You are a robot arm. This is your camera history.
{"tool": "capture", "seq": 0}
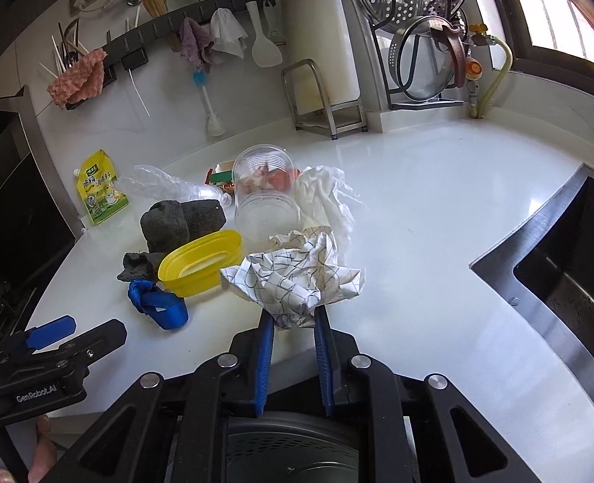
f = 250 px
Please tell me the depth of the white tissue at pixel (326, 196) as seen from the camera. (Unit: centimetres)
16.1
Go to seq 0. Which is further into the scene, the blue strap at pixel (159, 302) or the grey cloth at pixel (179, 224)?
grey cloth
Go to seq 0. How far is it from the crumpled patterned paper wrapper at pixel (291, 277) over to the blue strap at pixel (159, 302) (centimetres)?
11.4
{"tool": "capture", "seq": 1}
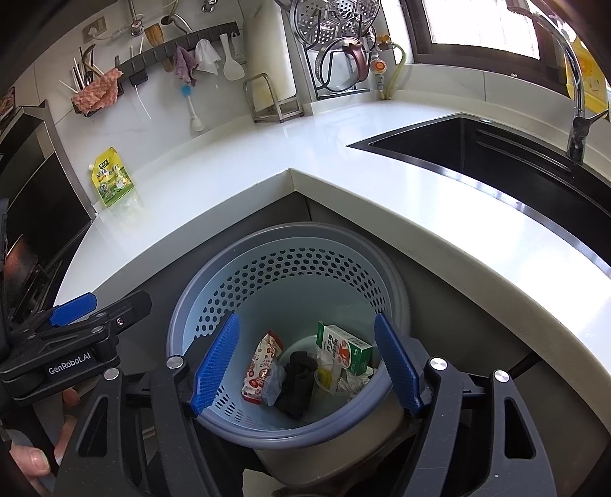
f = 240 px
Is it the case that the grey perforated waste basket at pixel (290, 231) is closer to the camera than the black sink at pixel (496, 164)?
yes
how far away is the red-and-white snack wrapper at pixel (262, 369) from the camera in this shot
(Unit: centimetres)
32.1
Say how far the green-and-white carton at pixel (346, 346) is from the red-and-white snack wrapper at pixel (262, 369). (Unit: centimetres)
14.1
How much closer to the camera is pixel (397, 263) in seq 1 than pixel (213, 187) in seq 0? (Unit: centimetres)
4.4
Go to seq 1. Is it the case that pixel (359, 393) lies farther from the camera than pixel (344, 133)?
no
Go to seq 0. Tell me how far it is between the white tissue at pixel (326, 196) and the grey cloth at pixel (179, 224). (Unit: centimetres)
14.2
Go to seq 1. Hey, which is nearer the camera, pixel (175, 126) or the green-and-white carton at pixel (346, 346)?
green-and-white carton at pixel (346, 346)
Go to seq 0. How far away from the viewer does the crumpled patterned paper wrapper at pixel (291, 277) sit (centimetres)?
11.1
